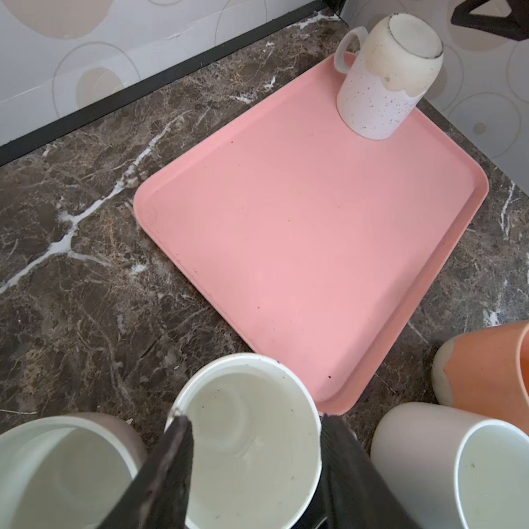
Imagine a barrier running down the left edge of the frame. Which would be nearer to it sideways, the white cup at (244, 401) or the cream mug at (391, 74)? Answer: the white cup
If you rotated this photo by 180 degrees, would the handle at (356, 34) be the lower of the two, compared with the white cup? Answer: yes
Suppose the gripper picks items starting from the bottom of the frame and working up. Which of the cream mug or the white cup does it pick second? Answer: the cream mug
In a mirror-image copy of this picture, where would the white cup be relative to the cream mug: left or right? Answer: right
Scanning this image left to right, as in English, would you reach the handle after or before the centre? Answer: after
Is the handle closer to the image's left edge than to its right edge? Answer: no
